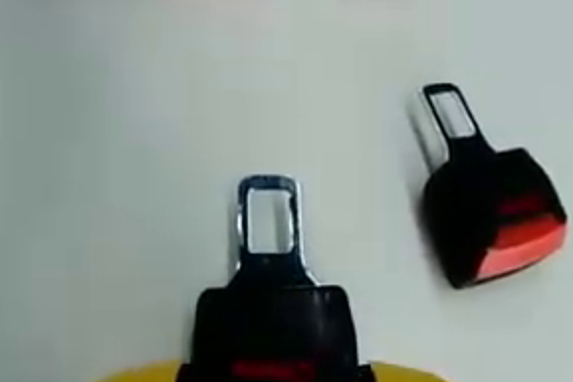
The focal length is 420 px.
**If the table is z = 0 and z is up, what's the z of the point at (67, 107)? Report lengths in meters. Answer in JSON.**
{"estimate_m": 0.000}

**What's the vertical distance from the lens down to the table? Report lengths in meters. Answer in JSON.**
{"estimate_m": 0.147}

